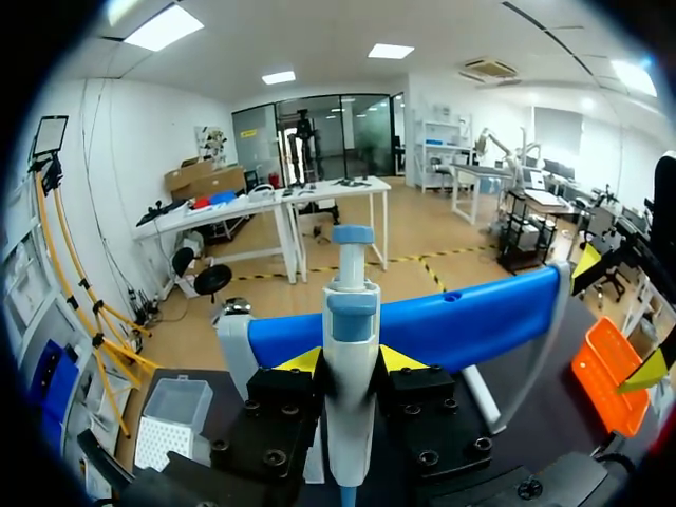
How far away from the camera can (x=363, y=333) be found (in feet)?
0.318

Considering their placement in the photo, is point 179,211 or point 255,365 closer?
point 255,365

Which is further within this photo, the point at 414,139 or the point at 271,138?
the point at 271,138

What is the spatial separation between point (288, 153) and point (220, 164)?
1.756 m

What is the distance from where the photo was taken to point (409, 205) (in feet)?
11.224

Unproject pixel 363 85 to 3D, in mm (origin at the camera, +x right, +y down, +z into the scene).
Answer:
(356, -4336, 4138)

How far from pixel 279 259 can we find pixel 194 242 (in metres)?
1.088

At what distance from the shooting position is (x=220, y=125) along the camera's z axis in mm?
3601

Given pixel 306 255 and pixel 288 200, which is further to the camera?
pixel 306 255

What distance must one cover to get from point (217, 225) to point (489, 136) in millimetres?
3626

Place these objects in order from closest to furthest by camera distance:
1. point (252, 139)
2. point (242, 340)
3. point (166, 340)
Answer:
1. point (242, 340)
2. point (166, 340)
3. point (252, 139)

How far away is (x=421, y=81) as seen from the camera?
3232mm

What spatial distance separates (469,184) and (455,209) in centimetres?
130.1

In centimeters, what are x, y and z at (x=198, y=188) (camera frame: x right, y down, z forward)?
(-195.9, -98.3, 230.8)

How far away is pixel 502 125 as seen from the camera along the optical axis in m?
3.615

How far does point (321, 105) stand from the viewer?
4.359m

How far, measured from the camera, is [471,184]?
152.26 inches

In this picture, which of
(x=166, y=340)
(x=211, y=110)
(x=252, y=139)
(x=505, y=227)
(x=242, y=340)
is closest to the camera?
(x=242, y=340)

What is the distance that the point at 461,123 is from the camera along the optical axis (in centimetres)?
361.0

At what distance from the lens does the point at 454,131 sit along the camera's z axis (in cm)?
376.9

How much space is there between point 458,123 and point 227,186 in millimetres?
4532

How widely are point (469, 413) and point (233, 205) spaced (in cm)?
180.5

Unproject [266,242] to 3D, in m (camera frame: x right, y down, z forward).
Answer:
(-1.031, -0.273, 2.671)
